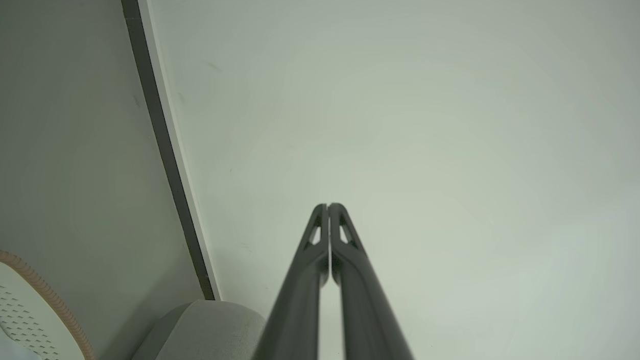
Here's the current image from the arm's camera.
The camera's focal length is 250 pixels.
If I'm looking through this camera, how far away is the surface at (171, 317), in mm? 673 millimeters.
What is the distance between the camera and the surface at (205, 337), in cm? 60.3 centimeters.
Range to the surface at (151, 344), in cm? 60.4 centimeters.
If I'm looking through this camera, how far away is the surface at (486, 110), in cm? 61.8 centimeters.
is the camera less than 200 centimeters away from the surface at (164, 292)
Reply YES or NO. YES.
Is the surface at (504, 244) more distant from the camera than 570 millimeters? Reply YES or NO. YES.
